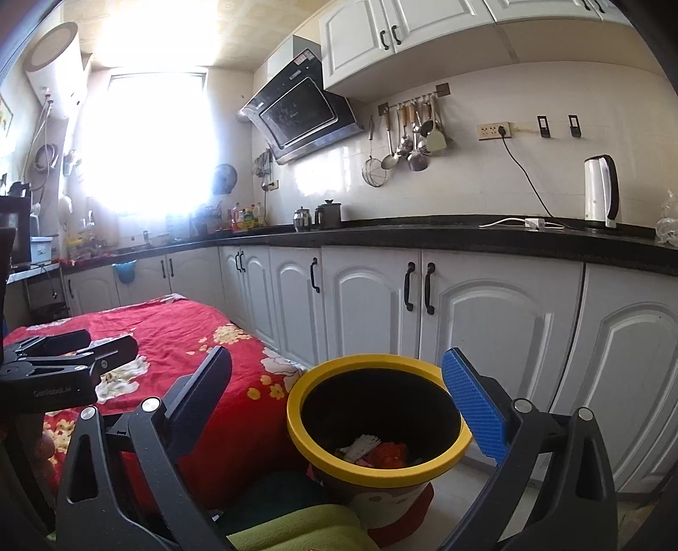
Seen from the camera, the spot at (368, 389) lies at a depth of 44.9 centimetres.
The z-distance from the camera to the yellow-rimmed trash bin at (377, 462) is 38.2 centimetres.
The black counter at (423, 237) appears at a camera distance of 57.6 centimetres.
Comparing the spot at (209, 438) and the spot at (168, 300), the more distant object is the spot at (168, 300).
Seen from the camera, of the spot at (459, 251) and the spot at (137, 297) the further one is the spot at (137, 297).
